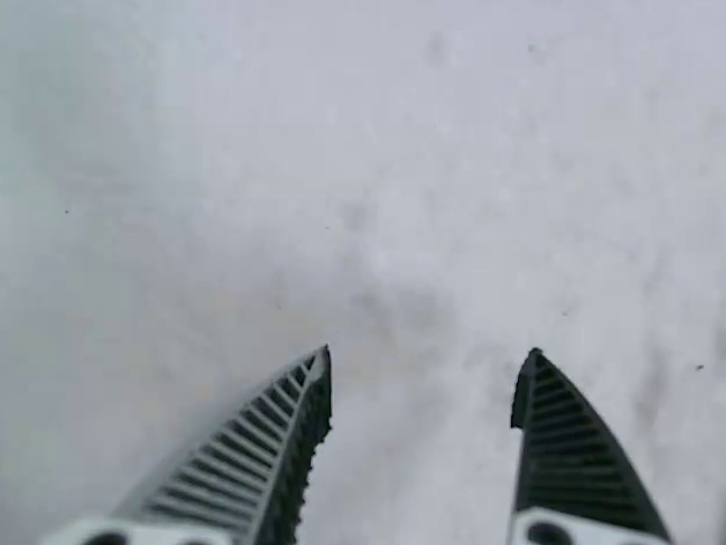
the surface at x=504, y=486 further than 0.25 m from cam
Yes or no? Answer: no
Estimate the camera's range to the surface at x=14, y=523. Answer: 0.158 m
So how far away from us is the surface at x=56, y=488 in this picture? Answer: 0.158 m
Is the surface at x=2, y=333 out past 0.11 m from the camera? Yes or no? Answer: yes
